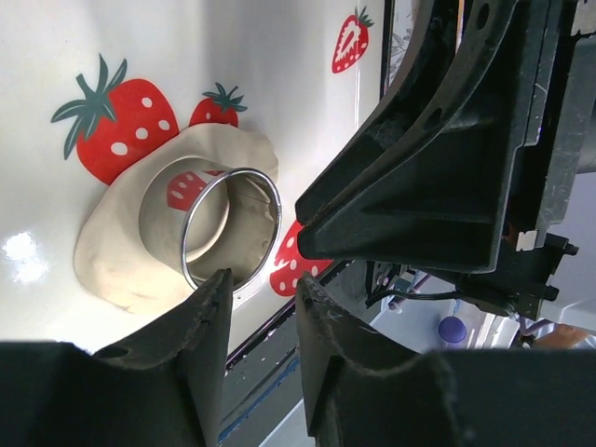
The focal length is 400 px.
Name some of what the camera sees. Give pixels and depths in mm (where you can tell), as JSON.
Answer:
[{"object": "dough", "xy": [115, 268], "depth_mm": 175}, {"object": "metal ring cutter", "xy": [230, 229]}]

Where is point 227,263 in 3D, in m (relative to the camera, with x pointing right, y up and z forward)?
(-0.038, -0.021, 0.209)

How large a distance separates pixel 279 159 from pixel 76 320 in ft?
0.47

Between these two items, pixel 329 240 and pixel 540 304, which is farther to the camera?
pixel 540 304

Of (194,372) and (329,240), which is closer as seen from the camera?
(194,372)

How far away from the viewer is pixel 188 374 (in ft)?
0.21

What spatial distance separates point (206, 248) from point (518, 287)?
1.029 ft

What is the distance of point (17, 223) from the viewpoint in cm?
14.1

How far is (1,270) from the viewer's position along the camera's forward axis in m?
0.14

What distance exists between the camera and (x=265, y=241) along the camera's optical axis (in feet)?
0.69

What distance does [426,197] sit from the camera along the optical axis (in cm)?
16.4

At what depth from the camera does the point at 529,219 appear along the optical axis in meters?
0.16

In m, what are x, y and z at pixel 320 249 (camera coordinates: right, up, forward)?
(0.010, -0.011, 0.177)

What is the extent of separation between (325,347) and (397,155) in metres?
0.10

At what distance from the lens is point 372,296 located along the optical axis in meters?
0.45

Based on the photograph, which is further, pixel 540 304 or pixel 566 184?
pixel 540 304

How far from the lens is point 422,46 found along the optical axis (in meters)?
0.18

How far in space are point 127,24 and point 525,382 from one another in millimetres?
169
